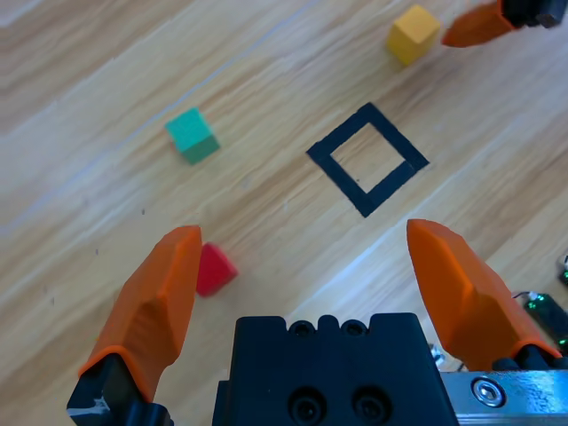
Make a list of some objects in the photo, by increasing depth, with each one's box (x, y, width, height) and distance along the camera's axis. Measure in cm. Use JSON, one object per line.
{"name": "red cube", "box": [196, 242, 42, 54], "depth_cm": 34.4}
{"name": "green cube", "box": [166, 108, 54, 56], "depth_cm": 37.7}
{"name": "yellow cube", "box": [387, 5, 54, 60], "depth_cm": 39.1}
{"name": "black square frame", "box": [307, 103, 122, 114], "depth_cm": 40.9}

